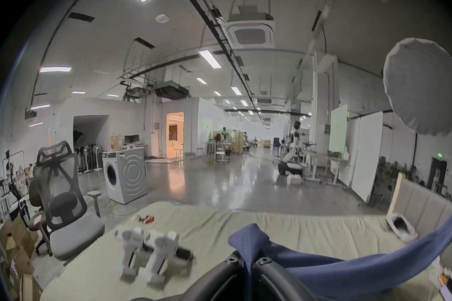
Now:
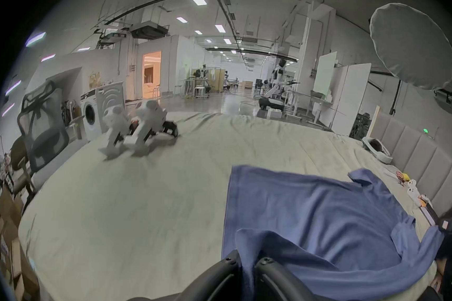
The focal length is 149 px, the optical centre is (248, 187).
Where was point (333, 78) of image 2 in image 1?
[347, 133]
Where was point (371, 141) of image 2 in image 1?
[394, 220]
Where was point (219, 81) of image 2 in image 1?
[239, 144]
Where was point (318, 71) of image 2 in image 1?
[332, 126]
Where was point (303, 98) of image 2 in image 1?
[321, 158]
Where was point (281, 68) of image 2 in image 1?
[296, 131]
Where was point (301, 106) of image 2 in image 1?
[319, 164]
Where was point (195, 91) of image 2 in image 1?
[216, 155]
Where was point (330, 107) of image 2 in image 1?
[348, 164]
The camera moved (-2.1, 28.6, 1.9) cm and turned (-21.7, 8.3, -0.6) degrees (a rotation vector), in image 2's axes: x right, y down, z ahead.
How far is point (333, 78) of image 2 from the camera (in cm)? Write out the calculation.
Match in image 1: (347, 133)
Lens distortion: too large to triangulate
Estimated depth: about 287.0 cm
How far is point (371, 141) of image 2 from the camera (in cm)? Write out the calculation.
Match in image 1: (394, 220)
Lens distortion: too large to triangulate
Estimated depth: about 86.2 cm
